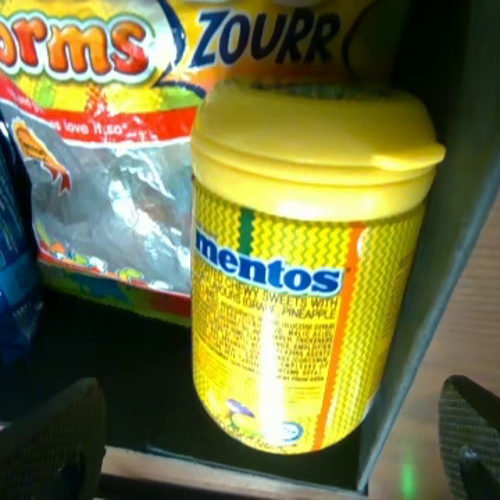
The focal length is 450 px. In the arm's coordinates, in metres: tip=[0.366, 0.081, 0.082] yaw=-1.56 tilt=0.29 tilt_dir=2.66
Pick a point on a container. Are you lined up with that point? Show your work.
Container: pixel (317, 157)
Spot straight below the gripper: (271, 369)
Error right in the picture: about 0.007 m
Error up in the picture: about 0.049 m
Picture right, in the arm's axes = (cos(yaw), sin(yaw)) = (cos(-1.56), sin(-1.56)) = (0.011, -1.000)
Picture up, in the arm's axes = (-sin(yaw), cos(yaw)) = (1.000, 0.011)
Move = error right * picture right + error up * picture up = 0.007 * (0.011, -1.000) + 0.049 * (1.000, 0.011) = (0.049, -0.006) m
Target = tip + move = (0.366, 0.081) + (0.049, -0.006) = (0.415, 0.075) m
Length of the move = sqrt(0.049^2 + (-0.006)^2) = 0.049 m
Lined up (within 0.02 m)? 0.049 >= 0.02, so no
